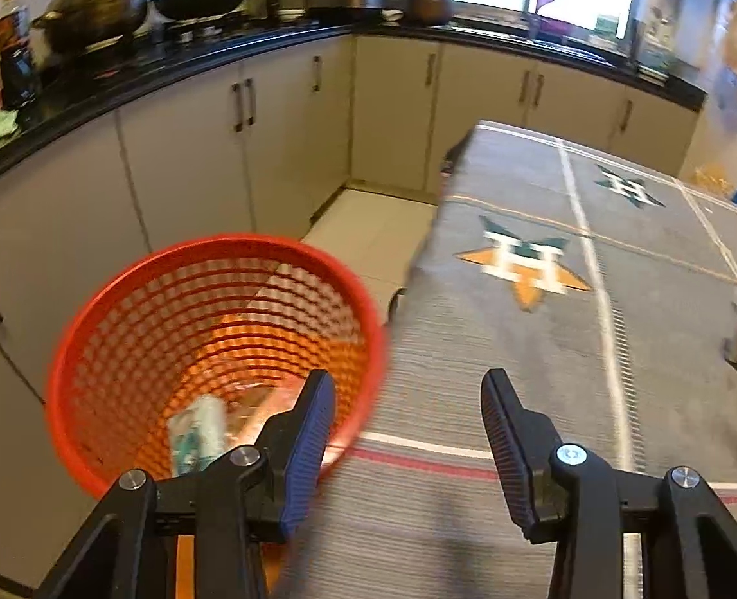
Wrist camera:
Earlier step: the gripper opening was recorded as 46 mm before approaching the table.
Prompt: Who's farther from the camera here, the spot at pixel (541, 364) or pixel (290, 476)? Use a full sentence.
Response: Between the spot at pixel (541, 364) and pixel (290, 476), the one lying at greater depth is the spot at pixel (541, 364).

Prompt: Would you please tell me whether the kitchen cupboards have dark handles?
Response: Yes, the kitchen cupboards have dark handles.

Prompt: Estimate the real-world distance between pixel (112, 420) and the spot at pixel (541, 364). Give it in m. Use a full sentence.
Response: Measured in 3D, the distance from pixel (112, 420) to the spot at pixel (541, 364) is 0.278 meters.

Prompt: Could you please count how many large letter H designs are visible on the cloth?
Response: There are two letter H designs visible on the cloth.

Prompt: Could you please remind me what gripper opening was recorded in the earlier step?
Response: It was 46 mm.

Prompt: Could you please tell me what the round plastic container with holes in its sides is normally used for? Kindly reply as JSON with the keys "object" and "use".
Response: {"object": "plastic basket", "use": "holding and carrying items"}

